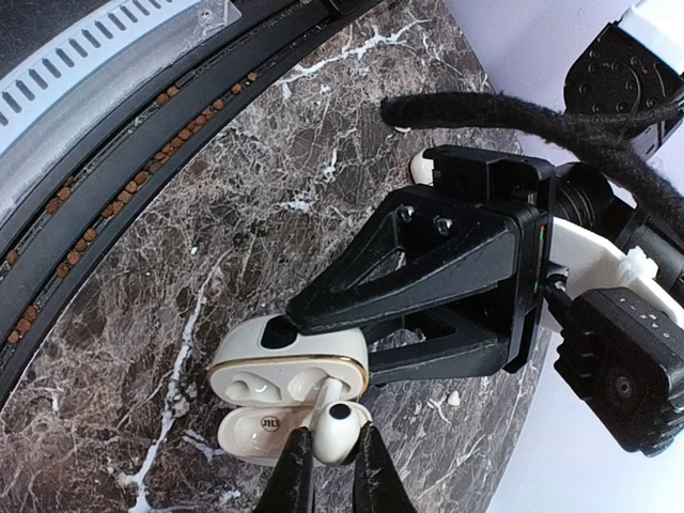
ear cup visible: false
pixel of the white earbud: (341, 425)
